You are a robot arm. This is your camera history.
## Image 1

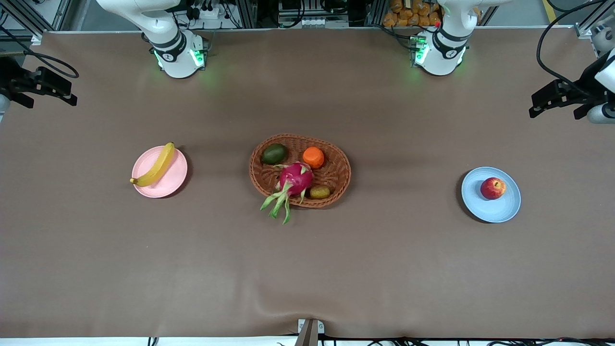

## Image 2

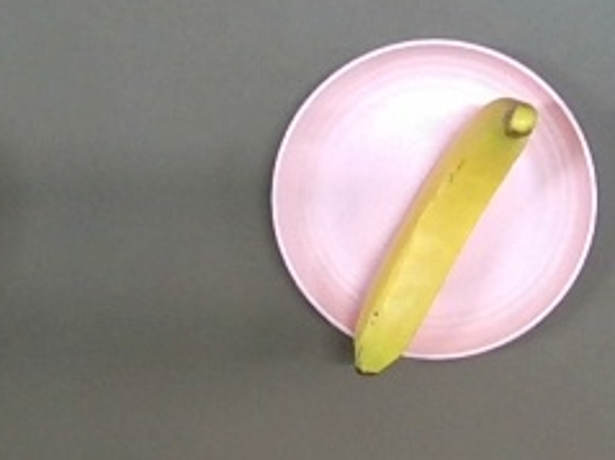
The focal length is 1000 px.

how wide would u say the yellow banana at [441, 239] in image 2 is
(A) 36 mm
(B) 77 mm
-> A
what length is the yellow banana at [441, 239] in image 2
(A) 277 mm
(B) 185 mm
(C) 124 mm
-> B
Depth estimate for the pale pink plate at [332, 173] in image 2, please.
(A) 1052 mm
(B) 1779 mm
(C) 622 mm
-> C
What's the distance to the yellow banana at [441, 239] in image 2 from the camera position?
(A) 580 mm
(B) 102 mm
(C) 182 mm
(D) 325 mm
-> A
